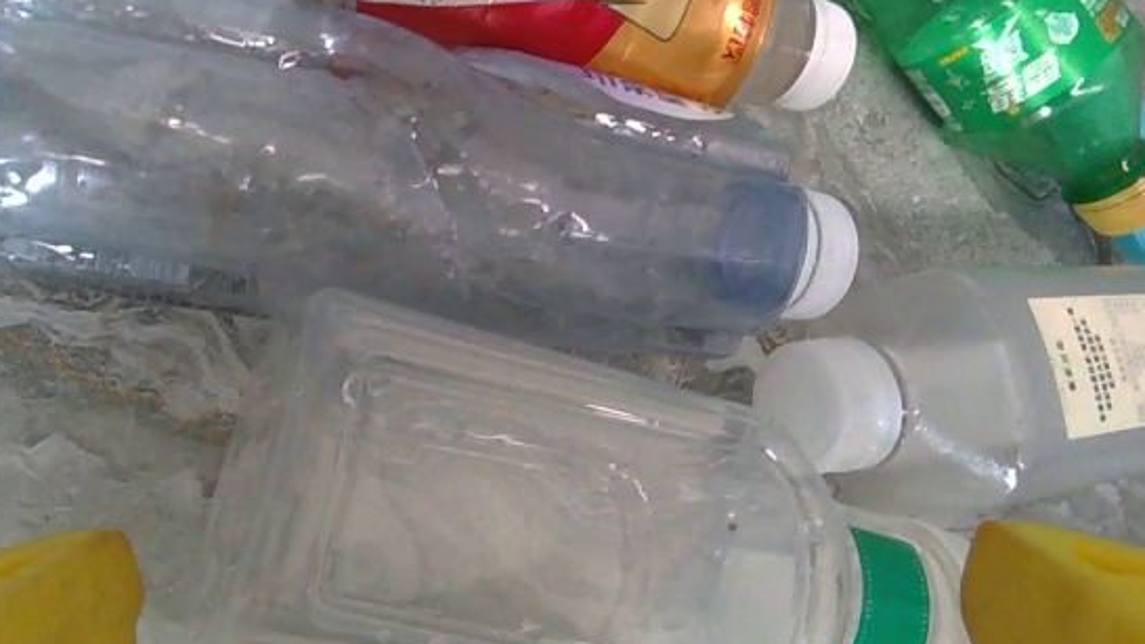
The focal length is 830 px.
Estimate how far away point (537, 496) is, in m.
0.121
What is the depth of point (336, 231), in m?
0.127
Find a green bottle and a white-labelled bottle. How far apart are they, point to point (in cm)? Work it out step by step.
Green bottle: at (1001, 19), depth ~ 24.5 cm
White-labelled bottle: at (959, 397), depth ~ 18.1 cm
Gap in the image plane ~ 11.3 cm
Depth gap = 24.5 - 18.1 = 6.4 cm
Total distance = sqrt(gap in the image plane**2 + depth gap**2) = sqrt(11.3**2 + 6.4**2) = 13.0 cm
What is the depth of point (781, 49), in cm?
19.9
